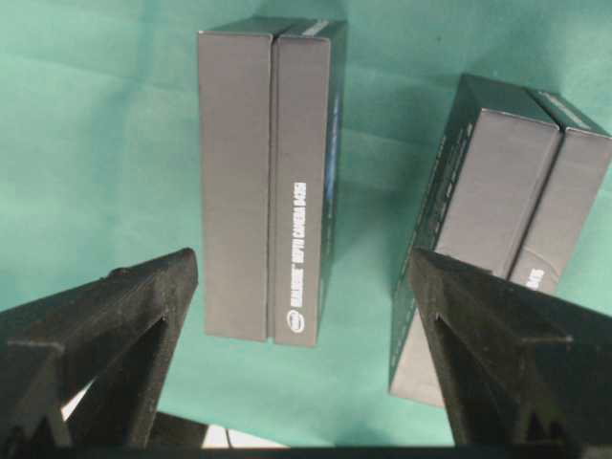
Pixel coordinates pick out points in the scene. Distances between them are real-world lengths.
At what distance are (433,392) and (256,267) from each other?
10.3 cm

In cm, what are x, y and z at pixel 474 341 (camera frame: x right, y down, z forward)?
(3.0, 1.8, 10.9)

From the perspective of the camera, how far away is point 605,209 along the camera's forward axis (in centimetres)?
33.2

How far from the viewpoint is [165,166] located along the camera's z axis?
1.210 ft

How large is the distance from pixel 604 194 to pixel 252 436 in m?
0.28

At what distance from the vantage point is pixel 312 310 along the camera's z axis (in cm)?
28.3

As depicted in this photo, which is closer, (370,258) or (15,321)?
(15,321)

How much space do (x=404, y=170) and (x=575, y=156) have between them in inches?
4.44

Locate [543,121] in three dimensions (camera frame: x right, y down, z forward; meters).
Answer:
(0.092, -0.045, 0.238)

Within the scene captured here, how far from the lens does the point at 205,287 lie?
0.946ft

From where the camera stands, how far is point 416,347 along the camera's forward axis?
28.7 cm

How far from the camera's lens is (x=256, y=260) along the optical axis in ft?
0.91

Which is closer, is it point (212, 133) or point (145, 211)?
point (212, 133)

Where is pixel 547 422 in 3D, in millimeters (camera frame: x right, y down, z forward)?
(31, 23, 79)

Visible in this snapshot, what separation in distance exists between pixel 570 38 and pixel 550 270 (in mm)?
120

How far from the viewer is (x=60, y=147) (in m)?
0.38

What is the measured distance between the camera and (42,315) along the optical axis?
96mm

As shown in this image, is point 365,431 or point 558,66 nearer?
point 558,66

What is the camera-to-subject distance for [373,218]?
356 mm

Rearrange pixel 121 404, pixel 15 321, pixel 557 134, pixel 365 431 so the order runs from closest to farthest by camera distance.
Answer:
pixel 15 321 < pixel 121 404 < pixel 557 134 < pixel 365 431

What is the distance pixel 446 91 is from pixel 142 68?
0.545 ft

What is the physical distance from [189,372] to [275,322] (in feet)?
0.53

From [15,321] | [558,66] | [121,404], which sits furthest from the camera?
[558,66]
